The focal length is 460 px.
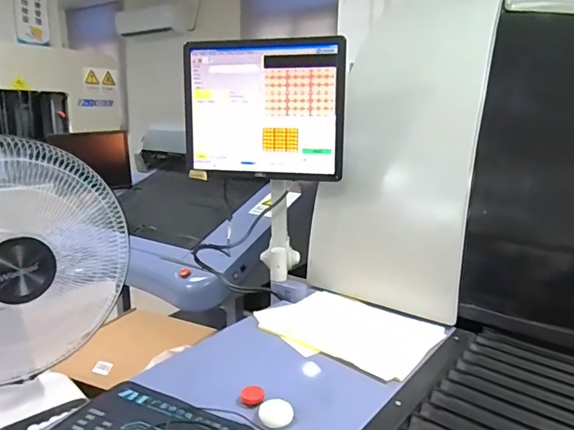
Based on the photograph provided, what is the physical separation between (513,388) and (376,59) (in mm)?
812

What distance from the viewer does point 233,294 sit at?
6.065 ft

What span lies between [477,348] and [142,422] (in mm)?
625

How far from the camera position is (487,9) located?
1.06 metres

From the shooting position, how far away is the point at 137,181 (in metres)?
2.44

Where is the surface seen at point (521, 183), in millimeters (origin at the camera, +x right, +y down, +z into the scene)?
(978, -131, 1903)

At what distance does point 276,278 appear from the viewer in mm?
1105

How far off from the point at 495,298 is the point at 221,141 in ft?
5.11

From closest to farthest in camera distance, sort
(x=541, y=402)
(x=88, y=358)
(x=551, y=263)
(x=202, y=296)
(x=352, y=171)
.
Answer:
(x=541, y=402) → (x=352, y=171) → (x=88, y=358) → (x=202, y=296) → (x=551, y=263)

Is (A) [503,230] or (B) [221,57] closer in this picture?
(B) [221,57]

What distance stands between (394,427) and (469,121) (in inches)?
24.72

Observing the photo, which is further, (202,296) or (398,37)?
(202,296)

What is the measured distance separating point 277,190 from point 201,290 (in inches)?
29.02

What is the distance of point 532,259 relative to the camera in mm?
1952

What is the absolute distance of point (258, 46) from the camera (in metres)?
1.02

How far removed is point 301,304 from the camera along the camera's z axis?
3.419 ft

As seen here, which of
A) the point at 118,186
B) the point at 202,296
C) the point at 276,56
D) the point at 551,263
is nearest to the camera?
the point at 276,56

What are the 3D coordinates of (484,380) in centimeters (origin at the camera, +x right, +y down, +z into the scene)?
(34.5, 28.9, 79.6)

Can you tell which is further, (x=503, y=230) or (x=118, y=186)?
(x=118, y=186)

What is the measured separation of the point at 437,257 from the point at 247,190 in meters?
1.30

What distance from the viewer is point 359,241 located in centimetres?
107.8

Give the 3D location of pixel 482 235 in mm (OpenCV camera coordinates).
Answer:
(861, 92, 2007)

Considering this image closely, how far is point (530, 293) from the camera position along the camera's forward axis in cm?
197.6
